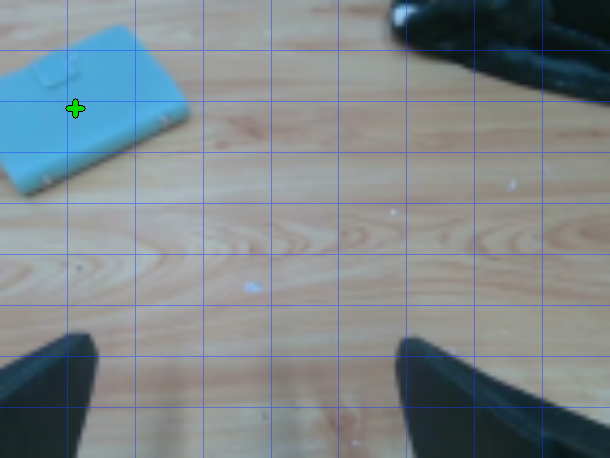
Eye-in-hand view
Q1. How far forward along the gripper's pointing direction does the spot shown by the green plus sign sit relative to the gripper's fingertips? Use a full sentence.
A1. The spot shown by the green plus sign lies ahead of the gripper tips, along the gripper axis, by 178mm.

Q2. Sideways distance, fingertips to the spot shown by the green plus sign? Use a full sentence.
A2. The sideways correction needed to align the end effector with the spot shown by the green plus sign is 94mm left.

